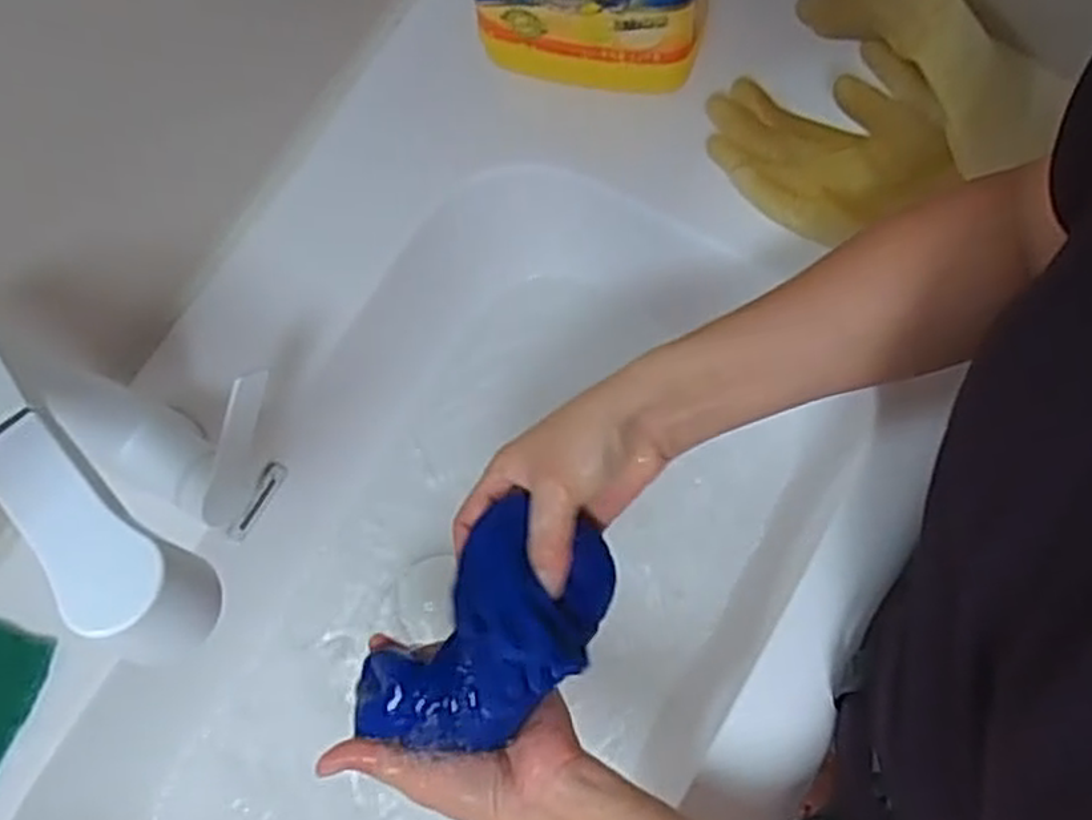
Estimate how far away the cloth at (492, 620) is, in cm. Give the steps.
Endpoints: (591, 518), (405, 749)
Actual size: about 15.1 cm
Size in pixels = sqrt((591 - 405)^2 + (749 - 518)^2) = 297 px
Focal length: about 950 px
Depth = focal length * actual size / size in pixels = 950 * 15.1 / 297 = 48.3 cm
